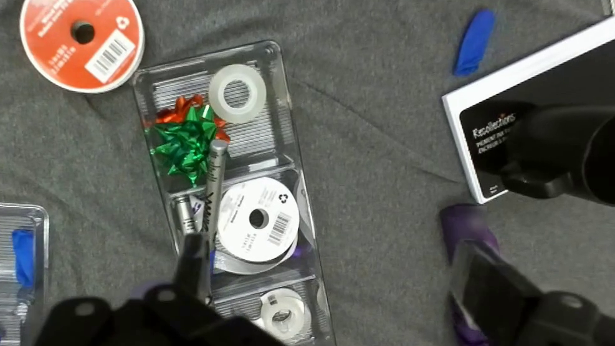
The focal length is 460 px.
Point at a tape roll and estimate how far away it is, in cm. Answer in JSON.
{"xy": [237, 72], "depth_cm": 42.2}
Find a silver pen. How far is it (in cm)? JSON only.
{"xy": [217, 150], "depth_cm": 37.5}
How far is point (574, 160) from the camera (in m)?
0.388
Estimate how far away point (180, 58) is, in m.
0.427
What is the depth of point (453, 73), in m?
0.463
